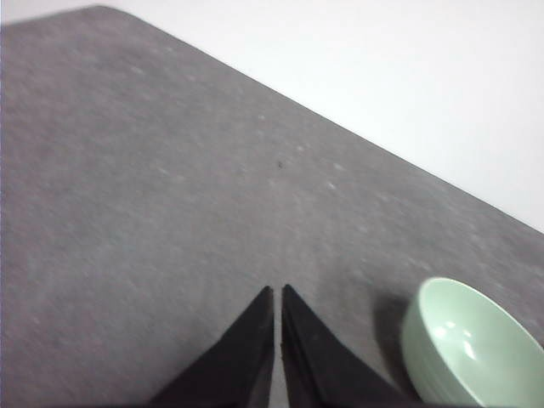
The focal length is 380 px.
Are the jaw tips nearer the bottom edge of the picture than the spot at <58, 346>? no
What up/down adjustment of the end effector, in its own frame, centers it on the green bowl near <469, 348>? down 0.168 m
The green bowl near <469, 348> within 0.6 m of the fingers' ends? yes
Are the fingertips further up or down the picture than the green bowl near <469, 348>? up
